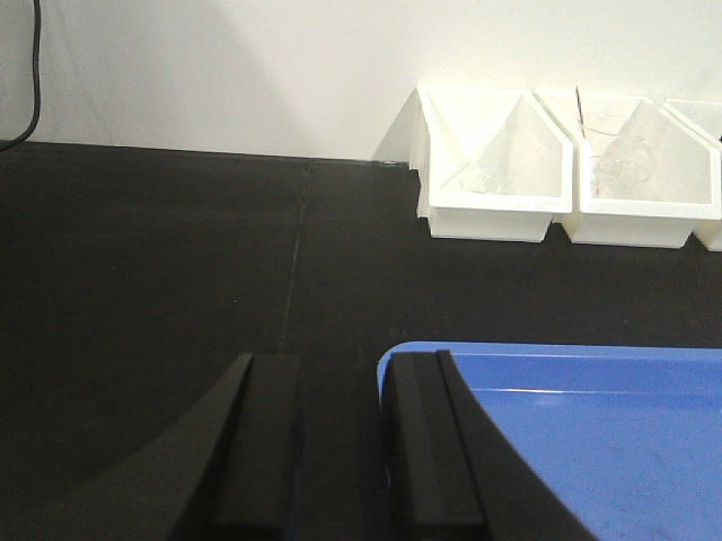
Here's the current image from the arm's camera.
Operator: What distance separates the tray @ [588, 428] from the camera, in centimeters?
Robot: Approx. 41.3 cm.
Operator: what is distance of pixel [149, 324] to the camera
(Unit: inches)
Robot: Approx. 19.2 in.
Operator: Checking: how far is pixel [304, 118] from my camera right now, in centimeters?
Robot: Approx. 77.0 cm.
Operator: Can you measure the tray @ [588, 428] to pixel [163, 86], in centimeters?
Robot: Approx. 63.8 cm.
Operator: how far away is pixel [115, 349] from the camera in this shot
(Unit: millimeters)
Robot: Approx. 459 mm.
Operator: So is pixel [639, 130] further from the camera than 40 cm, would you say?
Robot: Yes.
